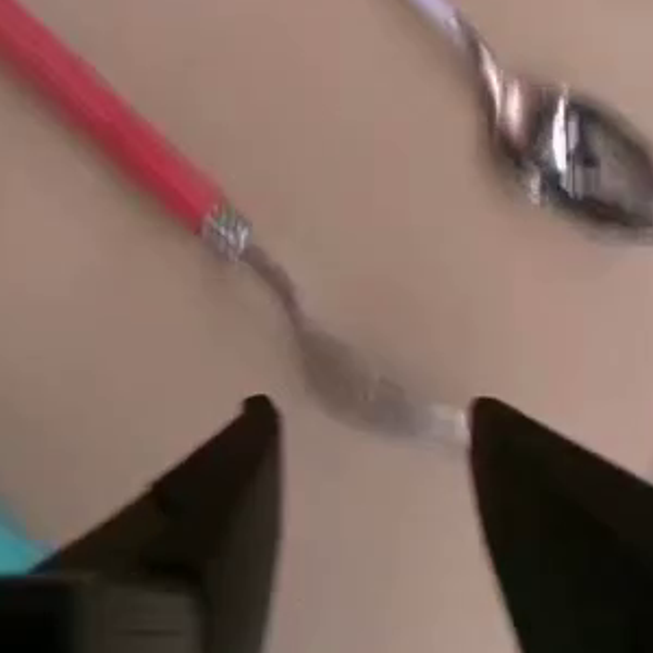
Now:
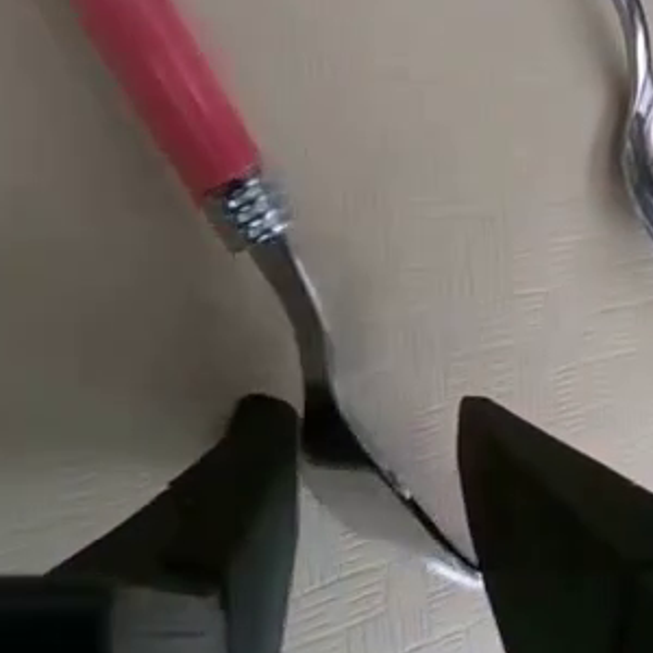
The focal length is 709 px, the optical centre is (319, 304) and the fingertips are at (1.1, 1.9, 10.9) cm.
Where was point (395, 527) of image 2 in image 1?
[388, 420]
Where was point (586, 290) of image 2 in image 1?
[494, 238]
